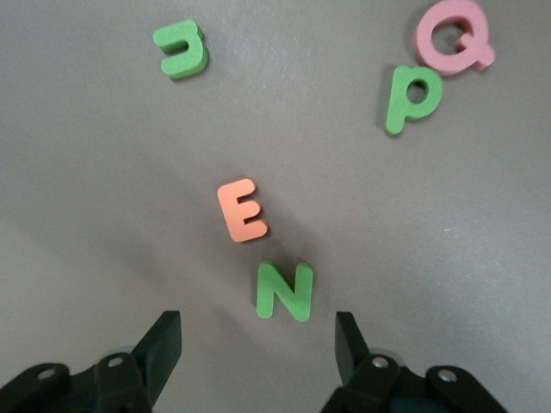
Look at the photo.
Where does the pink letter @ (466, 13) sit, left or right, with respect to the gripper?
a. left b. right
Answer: b.
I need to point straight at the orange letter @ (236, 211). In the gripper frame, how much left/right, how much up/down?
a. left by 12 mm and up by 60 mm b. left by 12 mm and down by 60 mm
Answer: a.
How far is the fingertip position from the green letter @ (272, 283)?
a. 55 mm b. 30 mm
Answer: b.
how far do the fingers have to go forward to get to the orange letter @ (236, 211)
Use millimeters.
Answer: 20 mm
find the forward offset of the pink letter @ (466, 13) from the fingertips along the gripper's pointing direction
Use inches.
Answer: 0.2 in
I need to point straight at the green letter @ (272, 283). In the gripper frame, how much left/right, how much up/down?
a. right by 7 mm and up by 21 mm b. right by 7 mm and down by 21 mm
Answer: a.
